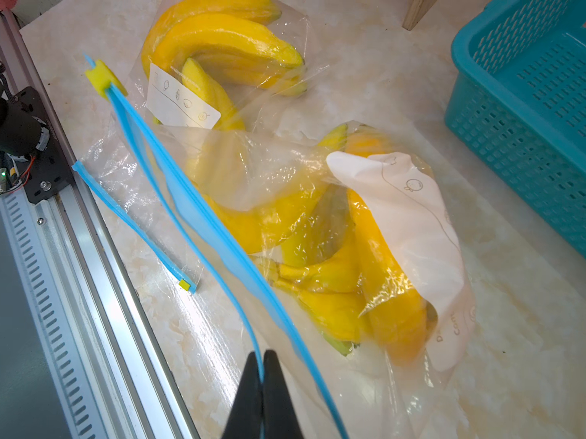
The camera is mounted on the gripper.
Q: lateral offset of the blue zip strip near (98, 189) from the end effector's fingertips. 0.235m to the left
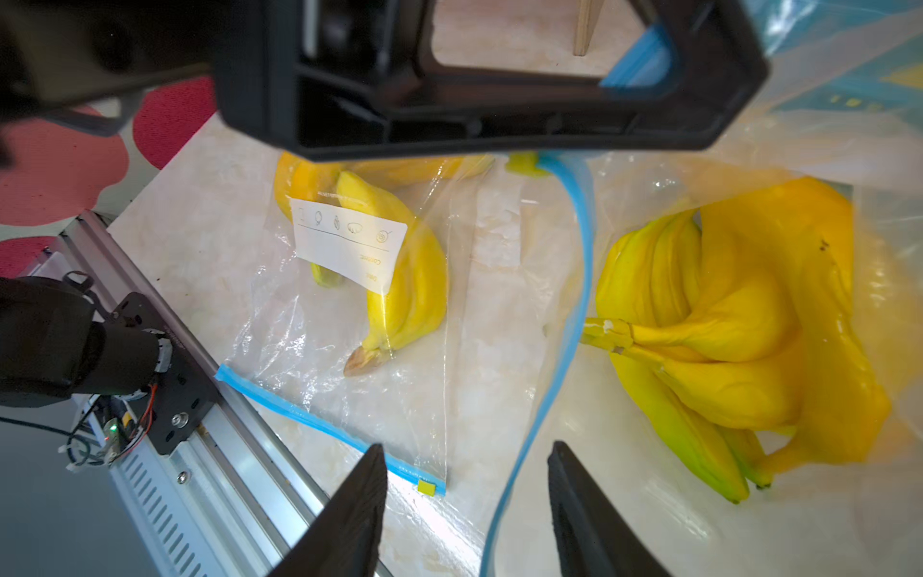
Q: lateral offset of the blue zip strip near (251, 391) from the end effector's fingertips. 0.214m to the left
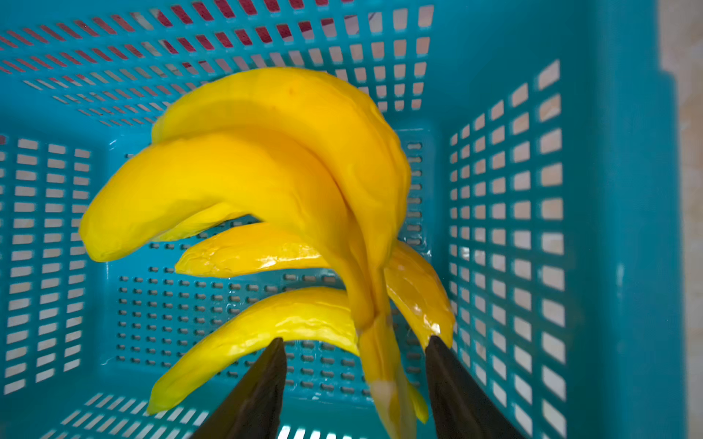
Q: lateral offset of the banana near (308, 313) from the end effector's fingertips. 0.030m to the left
